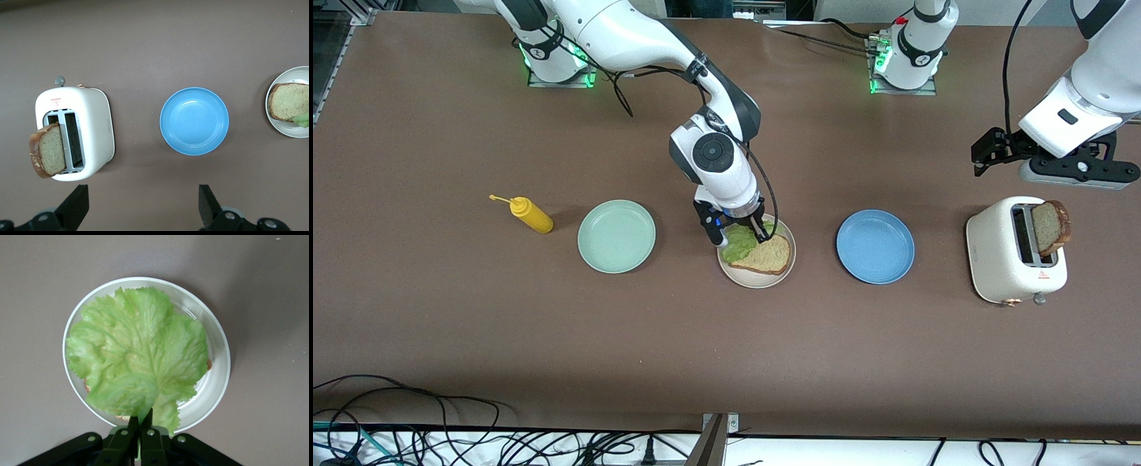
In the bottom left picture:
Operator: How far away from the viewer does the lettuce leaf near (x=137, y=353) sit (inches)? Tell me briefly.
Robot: The range from the camera to the lettuce leaf near (x=137, y=353) is 5.4 inches.
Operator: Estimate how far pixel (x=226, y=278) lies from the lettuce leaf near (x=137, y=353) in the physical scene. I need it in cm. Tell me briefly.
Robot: The estimated distance from pixel (x=226, y=278) to the lettuce leaf near (x=137, y=353) is 13.2 centimeters.
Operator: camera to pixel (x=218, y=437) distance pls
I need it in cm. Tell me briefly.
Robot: The distance from the camera to pixel (x=218, y=437) is 26.6 centimeters.
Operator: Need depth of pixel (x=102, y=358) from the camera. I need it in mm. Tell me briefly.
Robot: From where the picture was taken, pixel (x=102, y=358) is about 137 millimeters away.
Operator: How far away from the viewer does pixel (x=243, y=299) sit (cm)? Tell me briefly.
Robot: From the lens, pixel (x=243, y=299) is about 20.0 centimeters away.
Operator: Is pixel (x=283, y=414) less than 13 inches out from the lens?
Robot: Yes.
